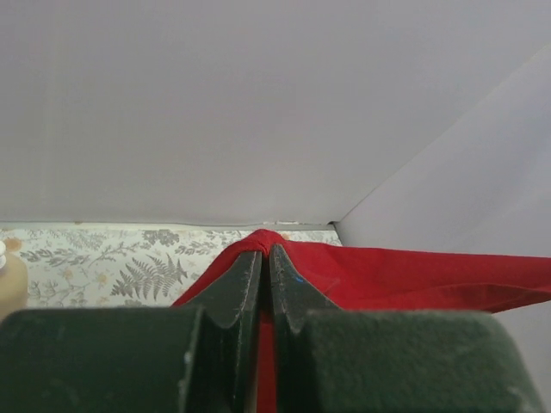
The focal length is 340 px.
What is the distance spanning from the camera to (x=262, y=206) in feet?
2.874

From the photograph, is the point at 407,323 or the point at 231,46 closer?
the point at 407,323

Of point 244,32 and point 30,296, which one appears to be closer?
point 244,32

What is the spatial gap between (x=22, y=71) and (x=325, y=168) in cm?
60.6

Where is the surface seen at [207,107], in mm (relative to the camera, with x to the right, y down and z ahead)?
(-102, -170, 558)

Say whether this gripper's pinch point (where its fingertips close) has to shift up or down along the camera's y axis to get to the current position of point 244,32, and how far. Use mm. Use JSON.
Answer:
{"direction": "up", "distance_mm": 266}

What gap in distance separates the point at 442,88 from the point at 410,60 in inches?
5.62

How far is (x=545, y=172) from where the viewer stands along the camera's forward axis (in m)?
0.668

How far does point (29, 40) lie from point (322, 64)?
0.408 m

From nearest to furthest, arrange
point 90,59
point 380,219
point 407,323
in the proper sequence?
point 407,323 < point 90,59 < point 380,219

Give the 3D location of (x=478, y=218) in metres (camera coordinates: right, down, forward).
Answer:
(0.481, 0.020, 0.769)

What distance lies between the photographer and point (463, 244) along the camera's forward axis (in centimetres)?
79.4

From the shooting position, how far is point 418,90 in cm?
68.6

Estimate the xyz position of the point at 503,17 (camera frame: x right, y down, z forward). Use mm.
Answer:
(415, -340, 591)

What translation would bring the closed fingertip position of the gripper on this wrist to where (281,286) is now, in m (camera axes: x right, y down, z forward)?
(0.005, 0.003, -0.056)

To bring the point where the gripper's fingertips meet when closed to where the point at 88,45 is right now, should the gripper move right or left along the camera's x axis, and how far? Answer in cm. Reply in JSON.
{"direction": "left", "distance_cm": 22.4}

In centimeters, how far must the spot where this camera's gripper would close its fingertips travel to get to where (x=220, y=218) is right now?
72.6

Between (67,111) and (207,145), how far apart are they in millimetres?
231

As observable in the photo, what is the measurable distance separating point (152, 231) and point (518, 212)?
78.6cm

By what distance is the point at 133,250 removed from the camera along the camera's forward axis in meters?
0.697

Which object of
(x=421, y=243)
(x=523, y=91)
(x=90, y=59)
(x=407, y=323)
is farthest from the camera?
(x=421, y=243)

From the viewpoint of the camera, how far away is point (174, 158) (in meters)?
0.634

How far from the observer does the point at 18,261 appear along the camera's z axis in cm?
47.5

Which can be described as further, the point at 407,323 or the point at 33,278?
the point at 33,278

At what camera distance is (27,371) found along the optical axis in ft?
0.100

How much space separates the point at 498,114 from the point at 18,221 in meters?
1.012

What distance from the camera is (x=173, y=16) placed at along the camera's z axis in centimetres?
42.2
